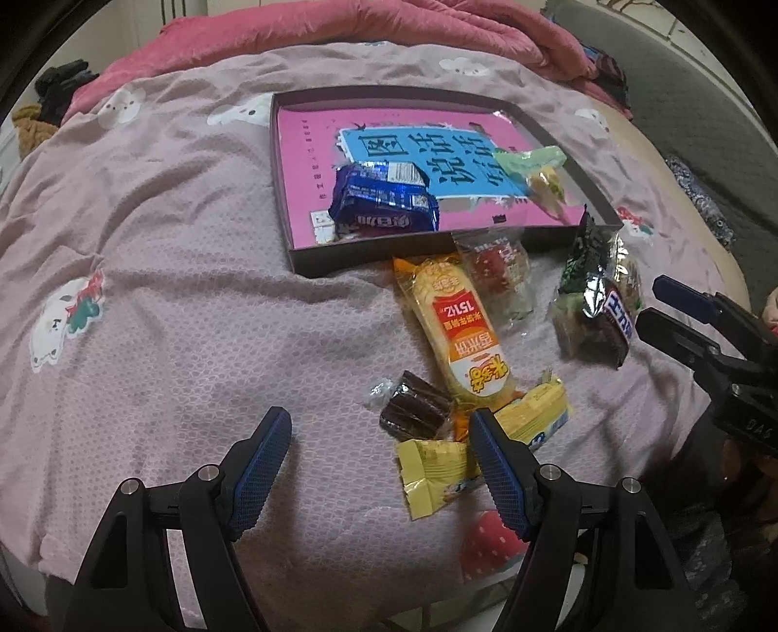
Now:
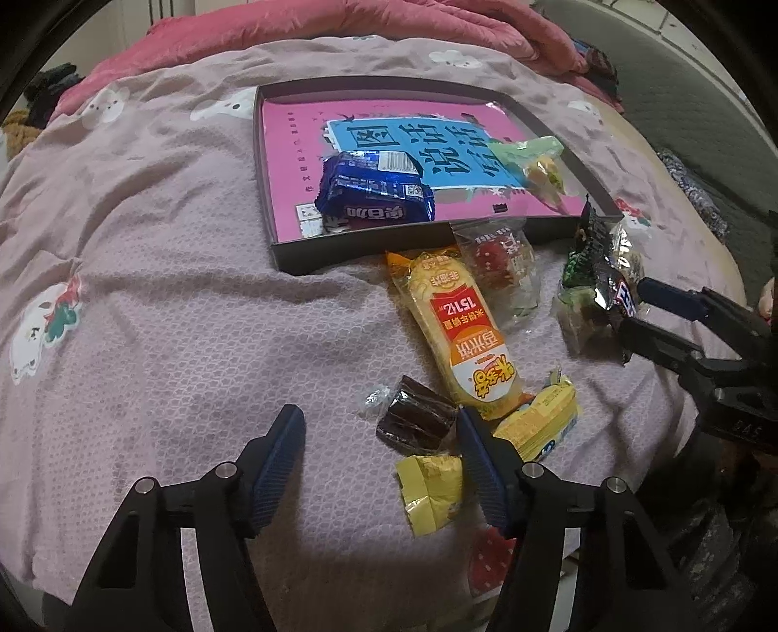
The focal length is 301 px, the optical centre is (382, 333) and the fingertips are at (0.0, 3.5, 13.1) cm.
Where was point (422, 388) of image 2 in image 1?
[422, 382]
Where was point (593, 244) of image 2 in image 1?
[589, 252]
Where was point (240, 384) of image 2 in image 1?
[258, 375]
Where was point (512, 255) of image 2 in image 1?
[508, 263]
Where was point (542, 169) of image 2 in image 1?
[544, 179]
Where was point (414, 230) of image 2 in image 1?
[418, 239]
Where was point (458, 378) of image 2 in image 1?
[455, 374]
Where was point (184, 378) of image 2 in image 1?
[206, 369]
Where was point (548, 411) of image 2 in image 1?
[538, 405]
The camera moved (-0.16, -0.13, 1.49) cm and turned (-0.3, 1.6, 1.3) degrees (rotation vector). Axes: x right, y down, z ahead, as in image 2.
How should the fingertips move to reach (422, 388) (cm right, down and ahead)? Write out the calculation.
In image 1: (422, 382)
Lens distortion: small
Corrected for the turn = (422, 382) rotated by (0.3, -1.6, -1.3) degrees = (415, 379)
Parallax in y = 379 - 388 = -9 px, too small to triangulate
Depth by eye ≈ 12.6 cm
Right of the camera = (x - centre x) · depth / focal length = (422 - 382) · 12.6 / 301 = 1.7 cm
Down from the camera = (y - centre y) · depth / focal length = (388 - 333) · 12.6 / 301 = 2.3 cm
From the fingertips = (right, down, depth) - fingertips = (1.7, 2.3, 12.6) - (0.0, 3.5, 13.1) = (1.7, -1.2, -0.5) cm
Between the fingers? maybe
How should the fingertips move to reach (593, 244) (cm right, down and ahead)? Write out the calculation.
In image 1: (589, 252)
Lens distortion: too large to triangulate
Depth by eye ≈ 16.3 cm
Right of the camera ≈ 14.5 cm
Down from the camera ≈ -6.1 cm
From the fingertips = (right, down, depth) - fingertips = (14.5, -6.1, 16.3) - (0.0, 3.5, 13.1) = (14.5, -9.6, 3.2) cm
Between the fingers? no
